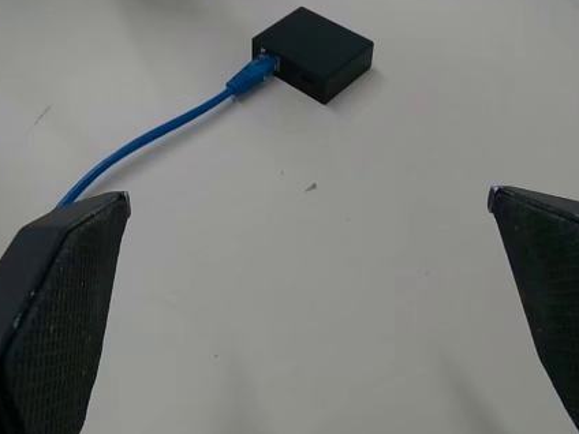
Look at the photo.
The small black box width?
A: 10.1 cm
B: 5.8 cm
B
Estimate how far from the lens the small black box is.
A: 46.4 cm
B: 29.2 cm
B
